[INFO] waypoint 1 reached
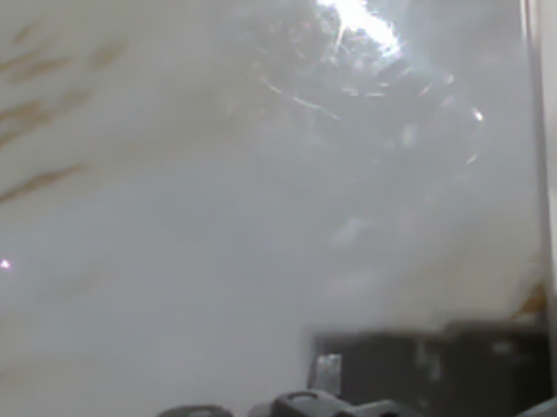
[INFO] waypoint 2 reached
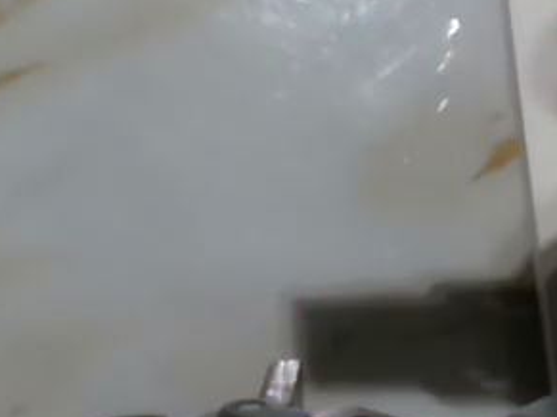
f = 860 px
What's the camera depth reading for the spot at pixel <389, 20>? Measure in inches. 9.2 inches
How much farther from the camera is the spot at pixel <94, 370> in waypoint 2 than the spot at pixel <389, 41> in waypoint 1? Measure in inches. 1.5 inches
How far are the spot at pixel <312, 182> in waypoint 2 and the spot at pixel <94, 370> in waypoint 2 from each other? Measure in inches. 3.5 inches
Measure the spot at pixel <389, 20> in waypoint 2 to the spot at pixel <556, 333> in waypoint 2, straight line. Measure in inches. 3.7 inches
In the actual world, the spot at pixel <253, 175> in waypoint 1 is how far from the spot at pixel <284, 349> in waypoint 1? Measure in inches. 2.0 inches
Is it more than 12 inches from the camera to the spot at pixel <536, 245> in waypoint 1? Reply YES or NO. NO
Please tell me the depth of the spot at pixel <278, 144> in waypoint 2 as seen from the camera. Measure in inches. 9.7 inches
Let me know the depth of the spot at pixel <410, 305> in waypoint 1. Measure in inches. 9.5 inches
